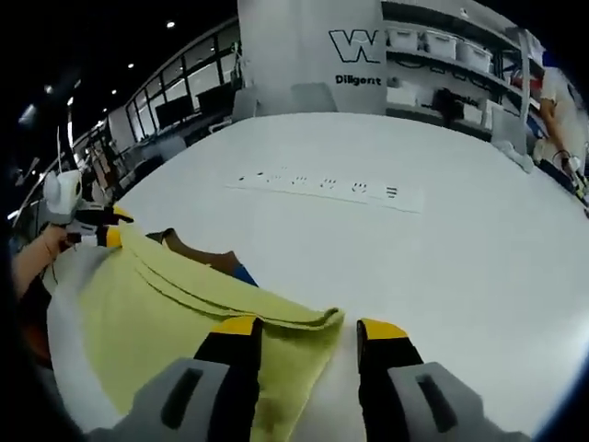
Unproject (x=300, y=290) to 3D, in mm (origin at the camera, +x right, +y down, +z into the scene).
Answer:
(-4, 47, 148)

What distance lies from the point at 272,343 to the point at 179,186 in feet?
1.223

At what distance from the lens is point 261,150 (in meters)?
0.399

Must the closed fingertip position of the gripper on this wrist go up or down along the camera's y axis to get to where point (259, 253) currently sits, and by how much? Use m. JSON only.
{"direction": "up", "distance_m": 0.034}

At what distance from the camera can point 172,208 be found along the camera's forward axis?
0.272 metres

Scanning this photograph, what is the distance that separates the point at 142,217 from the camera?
27.3 cm

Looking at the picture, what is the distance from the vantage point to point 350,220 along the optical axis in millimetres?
200

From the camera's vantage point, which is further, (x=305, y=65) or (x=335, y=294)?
(x=305, y=65)

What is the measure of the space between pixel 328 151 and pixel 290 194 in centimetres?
15.8

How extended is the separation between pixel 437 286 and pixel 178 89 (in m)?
4.952

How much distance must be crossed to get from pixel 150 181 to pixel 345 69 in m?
2.300

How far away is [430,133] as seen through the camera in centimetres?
45.4

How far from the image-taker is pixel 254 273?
163 mm

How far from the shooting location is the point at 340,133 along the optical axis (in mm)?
436

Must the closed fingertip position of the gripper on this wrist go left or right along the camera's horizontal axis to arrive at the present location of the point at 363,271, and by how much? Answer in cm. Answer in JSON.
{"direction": "right", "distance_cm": 3.7}

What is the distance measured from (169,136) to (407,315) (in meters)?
2.327

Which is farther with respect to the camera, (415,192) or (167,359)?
(415,192)

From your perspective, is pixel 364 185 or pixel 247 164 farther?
pixel 247 164

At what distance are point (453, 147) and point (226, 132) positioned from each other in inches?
31.04

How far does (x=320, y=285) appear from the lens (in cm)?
14.9

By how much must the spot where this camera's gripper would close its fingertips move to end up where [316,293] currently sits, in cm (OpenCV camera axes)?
(-0.3, -0.7, 1.6)

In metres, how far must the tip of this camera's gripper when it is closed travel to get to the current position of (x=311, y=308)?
0.010

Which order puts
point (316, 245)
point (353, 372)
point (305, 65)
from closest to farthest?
point (353, 372)
point (316, 245)
point (305, 65)

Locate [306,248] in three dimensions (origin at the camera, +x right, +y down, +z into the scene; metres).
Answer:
(0.002, 0.016, 0.179)

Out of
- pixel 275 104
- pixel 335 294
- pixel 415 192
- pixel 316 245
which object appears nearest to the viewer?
pixel 335 294

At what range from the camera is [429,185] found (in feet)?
0.775

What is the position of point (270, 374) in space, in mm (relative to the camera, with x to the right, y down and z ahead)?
(-22, 90, 96)
